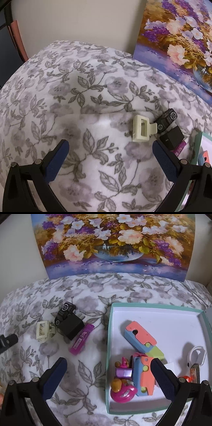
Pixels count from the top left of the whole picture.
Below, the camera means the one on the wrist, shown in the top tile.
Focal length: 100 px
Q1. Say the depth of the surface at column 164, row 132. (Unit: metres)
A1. 0.21 m

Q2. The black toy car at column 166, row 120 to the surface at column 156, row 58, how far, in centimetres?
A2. 24 cm

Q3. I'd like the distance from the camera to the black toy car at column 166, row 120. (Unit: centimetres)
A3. 20 cm

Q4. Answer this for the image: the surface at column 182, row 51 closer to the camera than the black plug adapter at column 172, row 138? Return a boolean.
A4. false

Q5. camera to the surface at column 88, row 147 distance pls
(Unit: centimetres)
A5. 19 cm

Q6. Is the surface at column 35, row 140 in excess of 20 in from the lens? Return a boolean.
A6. false

